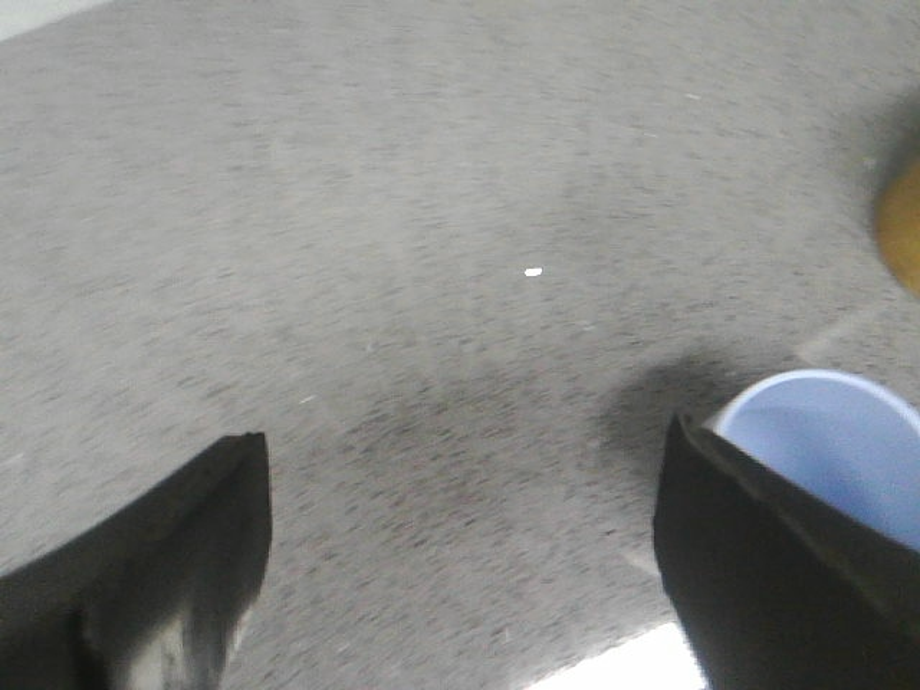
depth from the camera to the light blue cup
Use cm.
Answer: 29.6cm
